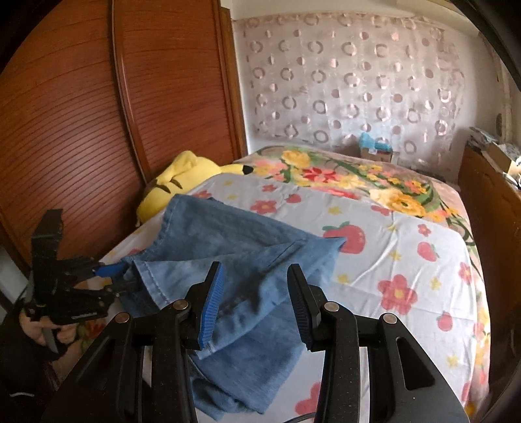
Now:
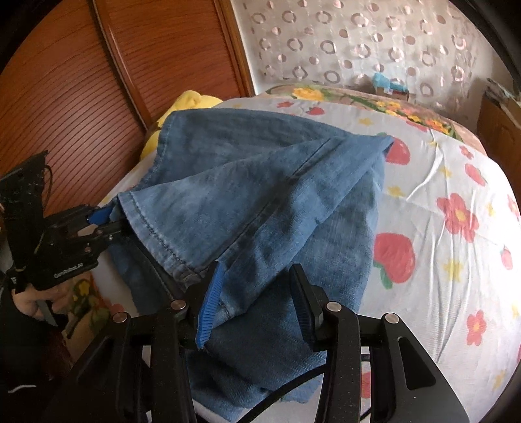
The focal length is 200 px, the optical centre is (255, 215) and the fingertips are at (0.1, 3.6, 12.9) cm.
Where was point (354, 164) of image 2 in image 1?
[307, 265]
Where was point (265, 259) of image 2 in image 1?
[240, 322]
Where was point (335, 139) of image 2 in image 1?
[297, 244]
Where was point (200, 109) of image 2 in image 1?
[199, 198]
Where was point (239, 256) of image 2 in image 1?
[223, 317]
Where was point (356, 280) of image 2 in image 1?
[297, 343]
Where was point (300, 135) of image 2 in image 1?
[274, 238]
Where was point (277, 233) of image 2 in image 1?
[249, 309]
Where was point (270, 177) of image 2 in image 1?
[248, 273]
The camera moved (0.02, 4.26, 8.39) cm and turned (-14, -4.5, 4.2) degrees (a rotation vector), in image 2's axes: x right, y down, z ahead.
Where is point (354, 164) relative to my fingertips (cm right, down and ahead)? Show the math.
Match in image 1: (307, 265)
Lens distortion: too large to triangulate
Estimated depth ~ 15.3 cm
Right of the camera ~ 8.5 cm
Down from the camera ~ -4.3 cm
From the fingertips = (right, down, depth) - fingertips = (8.5, -4.3, 15.3) - (0.1, 3.6, 12.9) = (8.4, -7.9, 2.4) cm
Is that point where the fingertips would close? no
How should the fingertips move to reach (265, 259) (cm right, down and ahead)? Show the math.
Match in image 1: (240, 322)
Lens distortion: too large to triangulate
Estimated depth ~ 11.8 cm
Right of the camera = (x - centre x) * depth / focal length = (265 - 255) * 11.8 / 200 = 0.6 cm
Down from the camera = (y - centre y) * depth / focal length = (259 - 215) * 11.8 / 200 = 2.6 cm
From the fingertips = (right, down, depth) - fingertips = (0.6, 2.6, 11.8) - (0.1, 3.6, 12.9) = (0.5, -1.0, -1.1) cm
Is that point where the fingertips would close? maybe
